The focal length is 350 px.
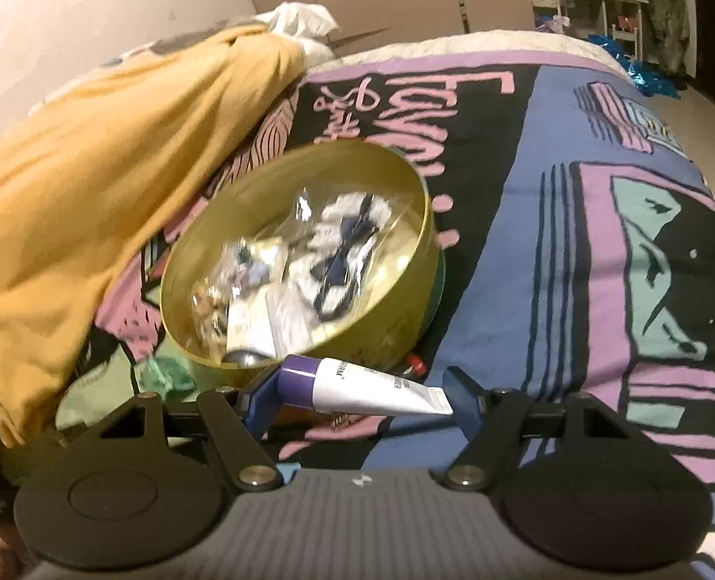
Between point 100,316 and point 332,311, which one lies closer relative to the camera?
point 332,311

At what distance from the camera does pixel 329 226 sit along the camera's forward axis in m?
0.376

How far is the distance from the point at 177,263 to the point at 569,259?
0.386 m

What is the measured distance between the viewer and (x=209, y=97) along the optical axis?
0.525 metres

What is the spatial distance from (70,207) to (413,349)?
509 millimetres

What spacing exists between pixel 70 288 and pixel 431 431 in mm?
517

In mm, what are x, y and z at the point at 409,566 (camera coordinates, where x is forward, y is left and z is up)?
(37, -7, -38)

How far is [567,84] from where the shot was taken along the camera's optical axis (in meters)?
0.446

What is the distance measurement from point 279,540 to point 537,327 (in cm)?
25.3

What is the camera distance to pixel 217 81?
0.541 meters

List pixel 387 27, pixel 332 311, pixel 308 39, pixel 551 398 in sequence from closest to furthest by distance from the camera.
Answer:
pixel 551 398
pixel 332 311
pixel 308 39
pixel 387 27

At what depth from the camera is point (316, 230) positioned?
0.383m

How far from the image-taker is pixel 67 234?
391mm

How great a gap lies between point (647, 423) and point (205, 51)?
930mm

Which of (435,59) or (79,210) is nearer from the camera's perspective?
(79,210)

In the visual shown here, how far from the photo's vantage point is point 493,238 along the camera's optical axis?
0.314m

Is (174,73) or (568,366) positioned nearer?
(568,366)

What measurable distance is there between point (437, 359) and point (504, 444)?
0.205 metres

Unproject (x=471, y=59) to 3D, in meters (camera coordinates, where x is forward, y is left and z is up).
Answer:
(0.588, -0.231, 0.469)

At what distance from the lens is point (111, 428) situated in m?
0.067

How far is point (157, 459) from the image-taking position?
0.184 ft

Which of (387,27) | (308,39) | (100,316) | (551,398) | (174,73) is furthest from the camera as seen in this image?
(387,27)

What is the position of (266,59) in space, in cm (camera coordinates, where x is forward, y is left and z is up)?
(64.6, 20.2, 50.6)
